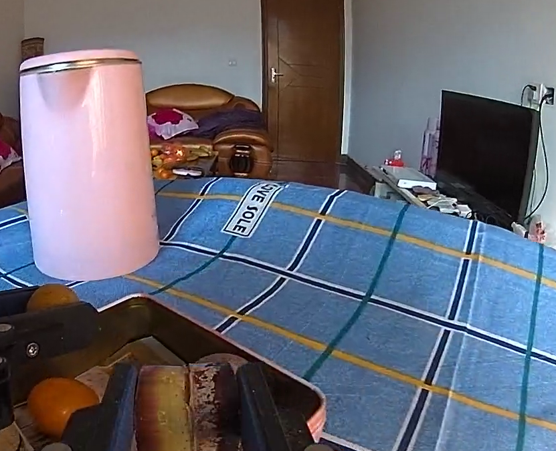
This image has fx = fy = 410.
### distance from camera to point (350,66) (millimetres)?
~4242 millimetres

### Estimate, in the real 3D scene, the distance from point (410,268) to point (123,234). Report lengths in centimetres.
~27.2 centimetres

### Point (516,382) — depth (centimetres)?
~26.2 centimetres

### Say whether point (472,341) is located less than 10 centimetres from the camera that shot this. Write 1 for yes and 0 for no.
0

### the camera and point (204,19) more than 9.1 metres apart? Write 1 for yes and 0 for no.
0

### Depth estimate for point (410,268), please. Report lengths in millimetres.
~369 millimetres

